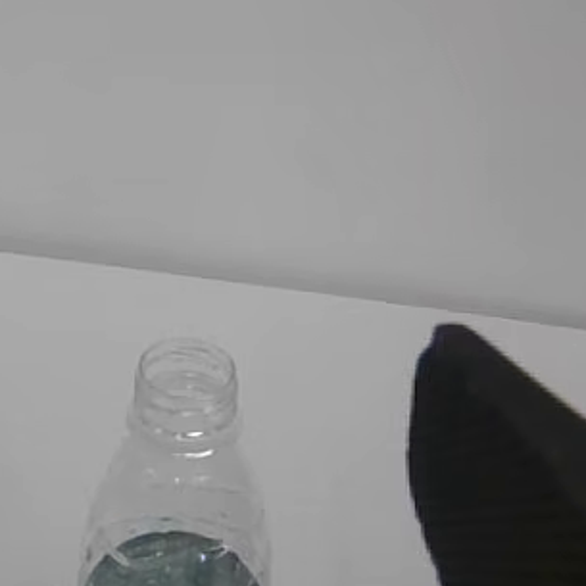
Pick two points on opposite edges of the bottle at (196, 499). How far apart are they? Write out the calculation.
Real size ~ 4.9 cm
Opposite edges: (97, 499), (260, 499)
Size in pixels = 260 - 97 = 163 px
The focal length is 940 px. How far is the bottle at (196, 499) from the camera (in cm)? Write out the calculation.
Depth = focal length * real size / size in pixels = 940 * 4.9 / 163 = 28.3 cm
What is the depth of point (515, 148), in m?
0.571
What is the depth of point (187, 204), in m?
0.631
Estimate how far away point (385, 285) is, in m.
0.631
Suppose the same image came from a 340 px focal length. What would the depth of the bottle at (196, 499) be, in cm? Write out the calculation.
Depth = focal length * real size / size in pixels = 340 * 4.9 / 163 = 10.2 cm
